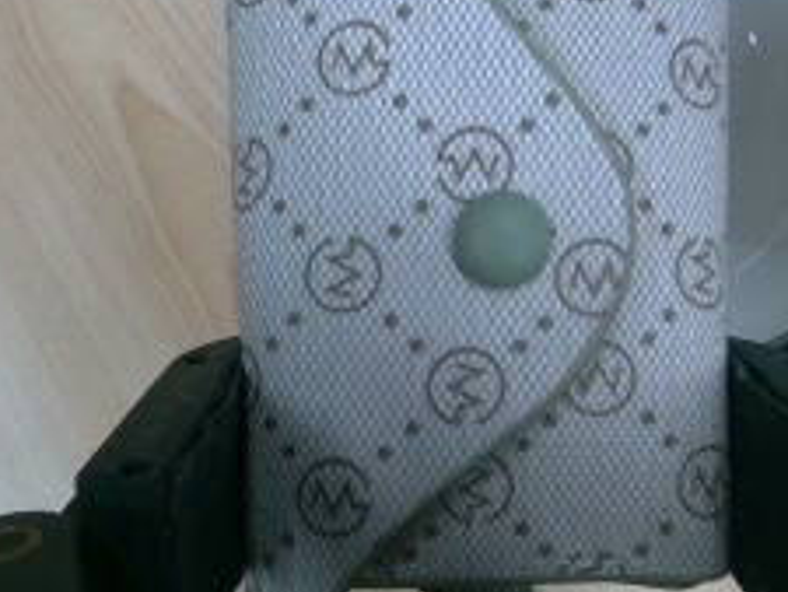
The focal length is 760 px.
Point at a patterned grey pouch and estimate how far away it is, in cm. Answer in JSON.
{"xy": [474, 271], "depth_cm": 7.5}
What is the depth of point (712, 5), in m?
0.080
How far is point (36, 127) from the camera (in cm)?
20.1
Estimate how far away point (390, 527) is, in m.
0.076
